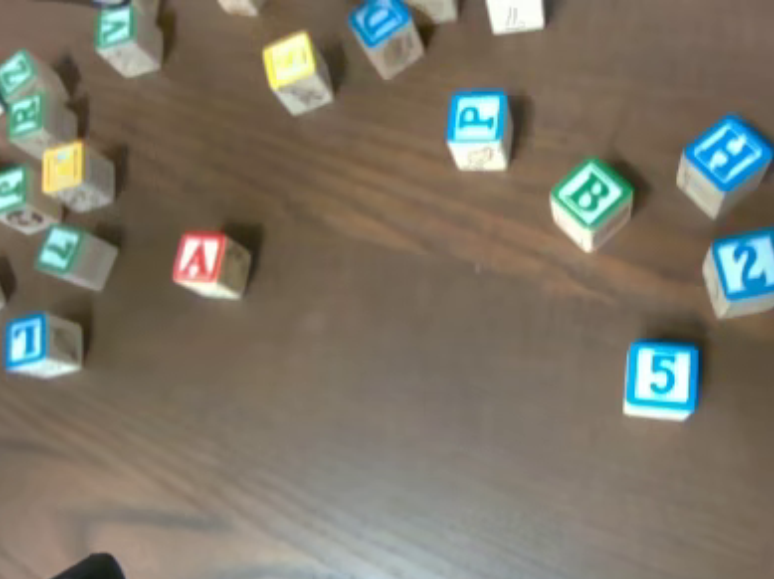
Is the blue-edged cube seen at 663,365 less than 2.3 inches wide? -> Yes
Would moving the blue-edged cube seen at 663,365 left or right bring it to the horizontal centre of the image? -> Left
